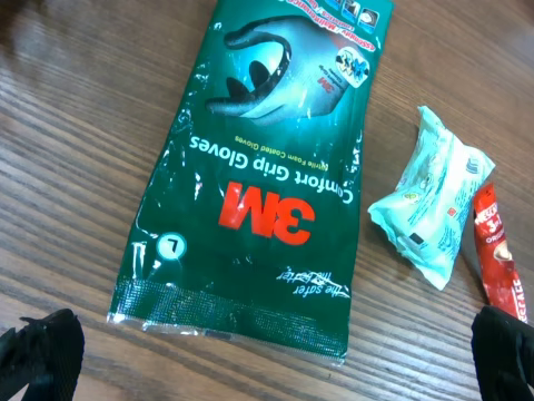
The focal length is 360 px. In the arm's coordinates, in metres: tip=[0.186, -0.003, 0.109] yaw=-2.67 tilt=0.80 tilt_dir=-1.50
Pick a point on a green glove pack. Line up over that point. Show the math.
Green glove pack: at (236, 273)
Where the gripper would land: (204, 312)
Offset right in the image ≈ 0.016 m
Offset up in the image ≈ 0.022 m
Image right, in the arm's axes = (cos(yaw), sin(yaw)) = (cos(-2.67), sin(-2.67)) = (-0.891, -0.454)
Image up, in the arm's axes = (-sin(yaw), cos(yaw)) = (0.454, -0.891)
Move = offset right × image right + offset up × image up = 0.016 × (-0.891, -0.454) + 0.022 × (0.454, -0.891) = (-0.004, -0.027) m
New position = tip + move = (0.186, -0.003) + (-0.004, -0.027) = (0.182, -0.030) m
Length of the move = √((-0.004)² + (-0.027)²) = 0.027 m
Lined up before moving (within 0.02 m)? 0.027 ≥ 0.02, so no
